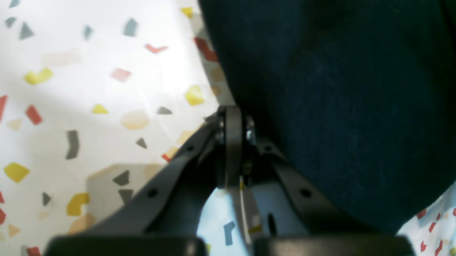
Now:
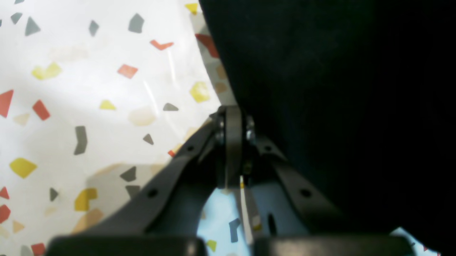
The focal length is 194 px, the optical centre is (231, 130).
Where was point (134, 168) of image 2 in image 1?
[127, 171]
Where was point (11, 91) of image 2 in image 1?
[4, 96]
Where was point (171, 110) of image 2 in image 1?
[165, 113]
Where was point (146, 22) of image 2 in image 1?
[140, 26]
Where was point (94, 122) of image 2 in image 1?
[86, 126]
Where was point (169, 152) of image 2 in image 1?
[163, 155]
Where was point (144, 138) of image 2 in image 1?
[137, 142]
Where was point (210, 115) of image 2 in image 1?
[205, 118]
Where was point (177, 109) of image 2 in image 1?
[171, 113]
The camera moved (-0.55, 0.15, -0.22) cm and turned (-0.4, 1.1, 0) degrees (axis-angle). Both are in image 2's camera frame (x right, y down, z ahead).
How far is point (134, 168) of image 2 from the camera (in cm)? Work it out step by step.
Match in image 1: (127, 171)
Lens distortion: small
Corrected for the turn = (127, 171) rotated by (0.4, -1.1, 0) degrees = (122, 170)
Disparity in x = 122 - 134 = -12 px
Pixels from centre = 122 - 231 = -109 px
Depth = (focal length × move right - pixels from centre × move ahead) / disparity = (194 × (-0.55) - (-109) × (-0.22)) / (-12) = (-106.7 - 23.98) / (-12) = -130.68 / (-12) = 10.9 cm
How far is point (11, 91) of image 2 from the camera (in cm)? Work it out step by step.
Match in image 1: (4, 96)
Lens distortion: too large to triangulate
Depth by eye ≈ 9.6 cm
